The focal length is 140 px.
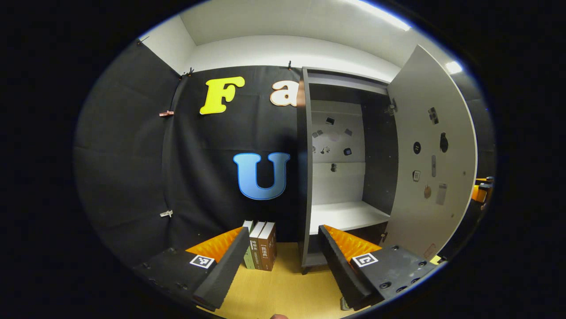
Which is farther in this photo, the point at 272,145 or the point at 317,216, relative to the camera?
the point at 272,145

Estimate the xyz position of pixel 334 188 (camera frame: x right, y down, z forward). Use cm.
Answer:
(26.3, 15.0, 68.0)

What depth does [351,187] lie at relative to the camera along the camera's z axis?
68.0cm

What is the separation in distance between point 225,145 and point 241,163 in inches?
5.61

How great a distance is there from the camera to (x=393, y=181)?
16.80 inches

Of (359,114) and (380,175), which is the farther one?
(359,114)

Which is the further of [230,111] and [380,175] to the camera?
[230,111]

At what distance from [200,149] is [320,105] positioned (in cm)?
72.6

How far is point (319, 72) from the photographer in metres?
0.40

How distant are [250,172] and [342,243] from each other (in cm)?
70.3

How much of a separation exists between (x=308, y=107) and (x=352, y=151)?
0.45 metres

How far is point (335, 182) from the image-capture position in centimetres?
68.0

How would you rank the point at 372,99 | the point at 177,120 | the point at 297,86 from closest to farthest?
the point at 372,99 → the point at 177,120 → the point at 297,86

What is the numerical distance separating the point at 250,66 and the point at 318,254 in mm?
1255

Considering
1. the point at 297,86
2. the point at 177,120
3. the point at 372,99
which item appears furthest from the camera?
the point at 297,86

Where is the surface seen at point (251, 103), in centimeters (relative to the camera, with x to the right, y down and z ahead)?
(-18.3, -39.8, 75.8)

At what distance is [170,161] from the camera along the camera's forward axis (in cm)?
62.6

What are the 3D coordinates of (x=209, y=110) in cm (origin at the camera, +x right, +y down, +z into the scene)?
(-42.7, -34.1, 70.0)

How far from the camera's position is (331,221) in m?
0.46

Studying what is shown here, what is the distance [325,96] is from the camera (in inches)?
23.56

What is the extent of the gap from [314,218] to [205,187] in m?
0.60

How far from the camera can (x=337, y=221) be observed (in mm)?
454

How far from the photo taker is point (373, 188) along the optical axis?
0.57m
